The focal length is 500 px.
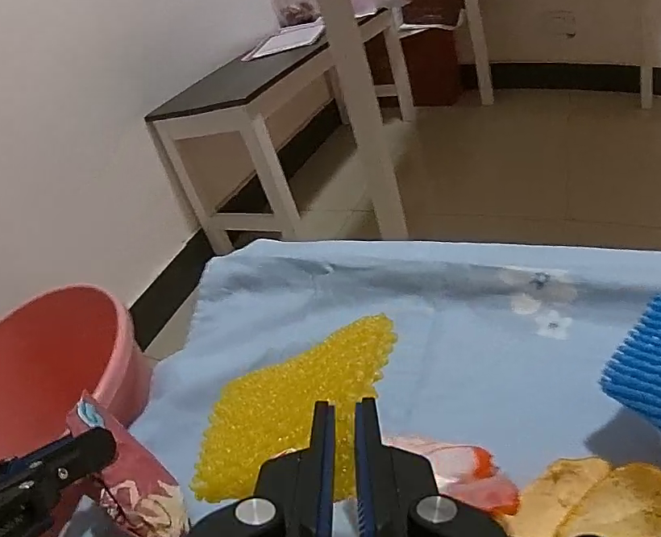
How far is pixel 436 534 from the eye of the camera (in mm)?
68

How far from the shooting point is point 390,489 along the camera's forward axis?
84 millimetres

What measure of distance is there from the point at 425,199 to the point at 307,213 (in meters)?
0.34

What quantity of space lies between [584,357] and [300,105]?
1.56 meters

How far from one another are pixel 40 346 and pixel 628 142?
153.4cm

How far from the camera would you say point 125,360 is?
1.015ft

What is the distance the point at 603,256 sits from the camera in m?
0.28

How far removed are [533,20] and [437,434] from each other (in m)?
1.77

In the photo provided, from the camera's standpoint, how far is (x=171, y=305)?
46.97 inches

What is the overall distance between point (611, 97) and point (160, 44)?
149.5 centimetres

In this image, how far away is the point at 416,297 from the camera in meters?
0.32

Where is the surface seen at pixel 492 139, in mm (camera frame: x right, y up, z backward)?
(509, 410, -1476)

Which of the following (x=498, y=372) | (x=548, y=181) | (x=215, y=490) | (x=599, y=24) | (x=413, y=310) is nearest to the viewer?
(x=215, y=490)

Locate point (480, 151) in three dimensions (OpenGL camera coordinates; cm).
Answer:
(45.2, 35.7, -143.6)

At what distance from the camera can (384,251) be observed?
34.0cm

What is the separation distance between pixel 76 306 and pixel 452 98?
5.406 ft

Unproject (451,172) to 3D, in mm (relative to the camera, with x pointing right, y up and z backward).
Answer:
(344, 276, -1381)

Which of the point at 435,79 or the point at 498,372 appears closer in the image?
the point at 498,372

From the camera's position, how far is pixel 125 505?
0.21 m

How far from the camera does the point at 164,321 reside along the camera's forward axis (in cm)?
117.3

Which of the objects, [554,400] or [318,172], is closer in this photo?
[554,400]

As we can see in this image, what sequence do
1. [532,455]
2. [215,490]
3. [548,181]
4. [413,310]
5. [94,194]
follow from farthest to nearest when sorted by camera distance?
[548,181], [94,194], [413,310], [532,455], [215,490]
